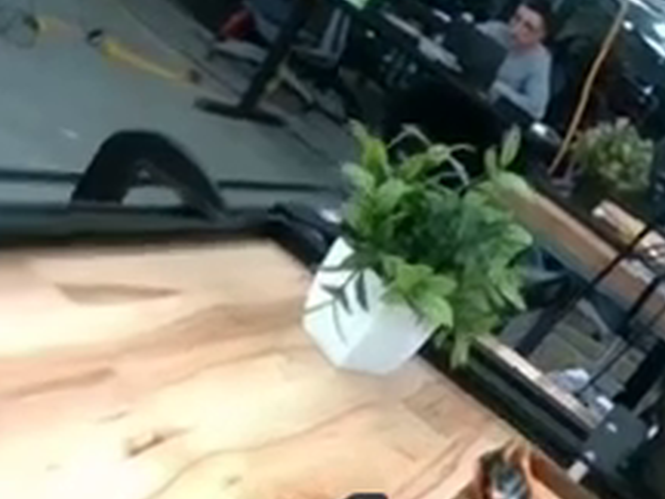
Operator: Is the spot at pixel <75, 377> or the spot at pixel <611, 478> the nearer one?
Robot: The spot at pixel <75, 377>
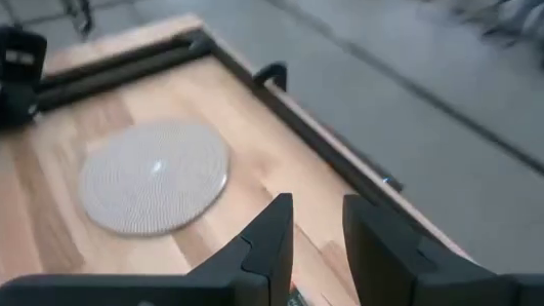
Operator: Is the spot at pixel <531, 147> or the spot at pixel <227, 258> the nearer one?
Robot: The spot at pixel <227, 258>
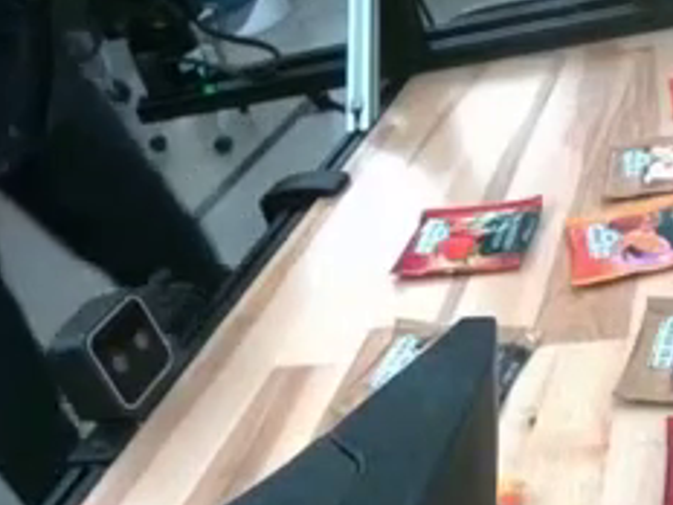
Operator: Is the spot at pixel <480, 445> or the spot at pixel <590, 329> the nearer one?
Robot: The spot at pixel <480, 445>
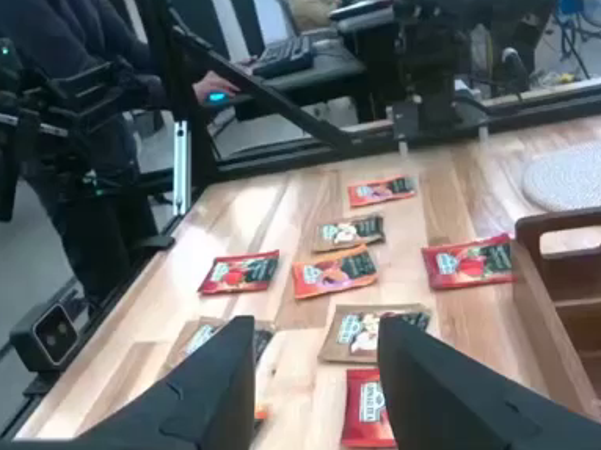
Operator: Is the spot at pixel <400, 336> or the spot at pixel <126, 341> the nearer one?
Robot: The spot at pixel <400, 336>
